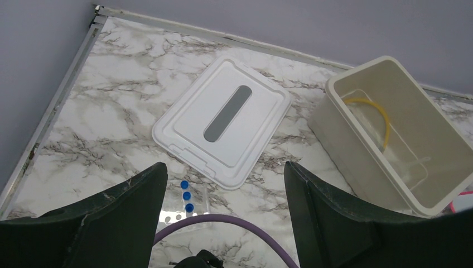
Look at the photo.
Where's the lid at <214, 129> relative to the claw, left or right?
left

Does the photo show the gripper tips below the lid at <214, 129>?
yes

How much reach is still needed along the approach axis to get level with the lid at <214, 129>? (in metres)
0.259 meters

